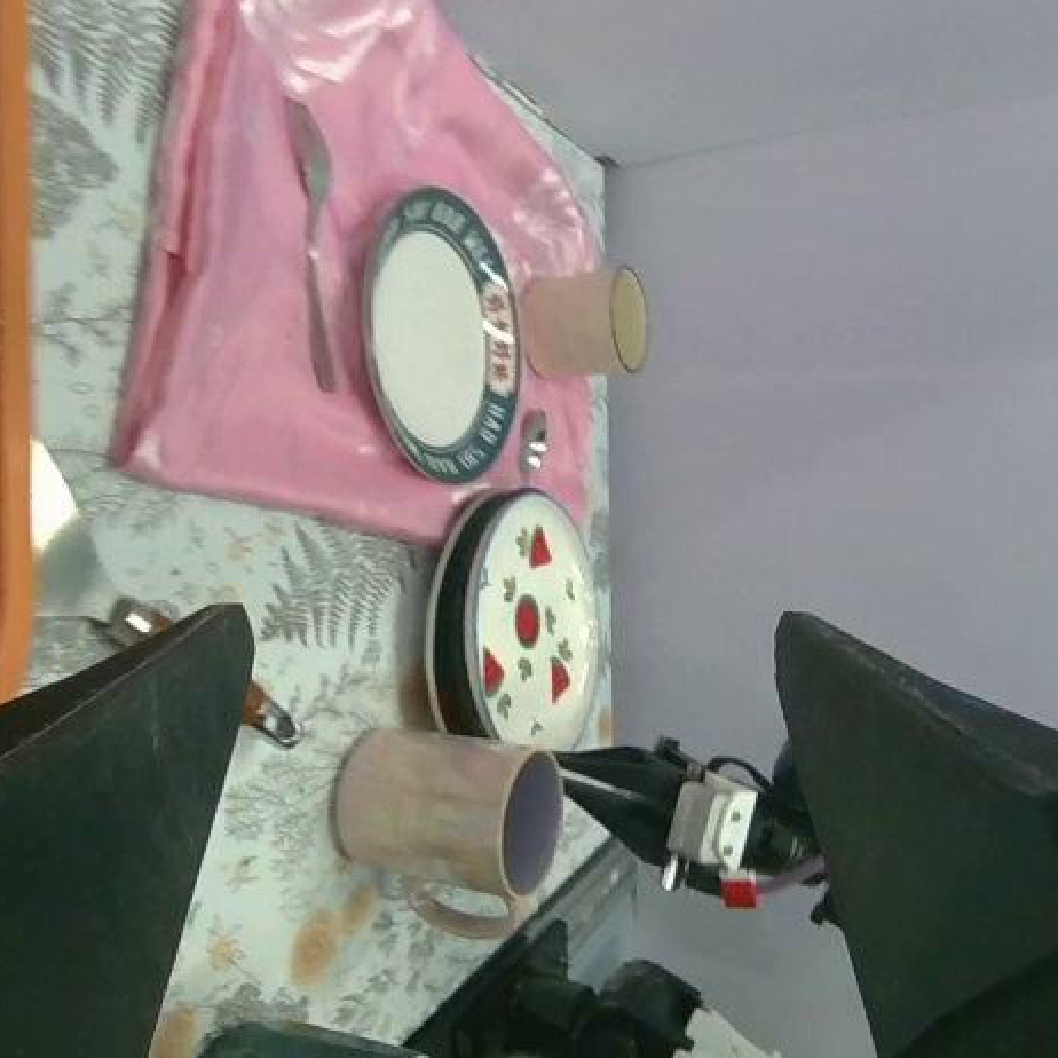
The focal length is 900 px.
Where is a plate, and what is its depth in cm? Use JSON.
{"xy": [440, 337], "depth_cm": 63.1}
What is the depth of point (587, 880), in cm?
88.9
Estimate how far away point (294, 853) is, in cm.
51.0
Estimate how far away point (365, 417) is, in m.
0.555
